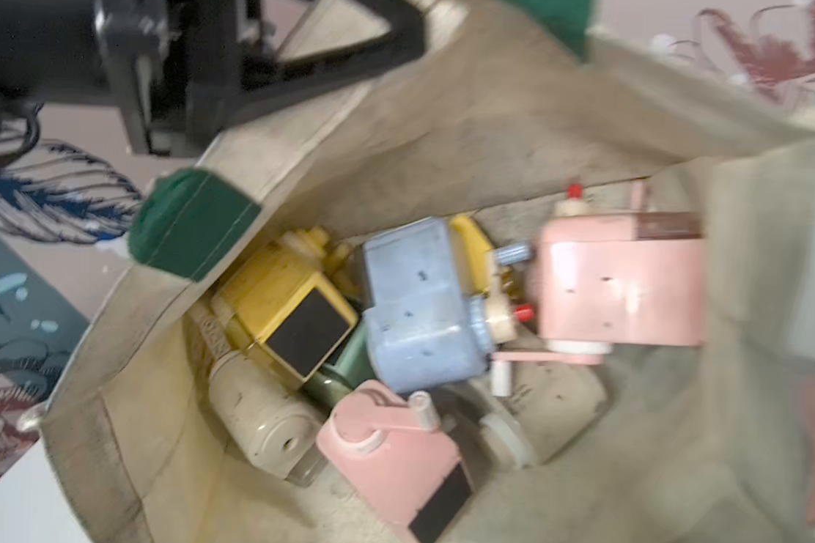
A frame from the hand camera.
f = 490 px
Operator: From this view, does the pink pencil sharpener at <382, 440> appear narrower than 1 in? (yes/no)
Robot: No.
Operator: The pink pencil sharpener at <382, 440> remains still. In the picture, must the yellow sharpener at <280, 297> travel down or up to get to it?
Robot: down
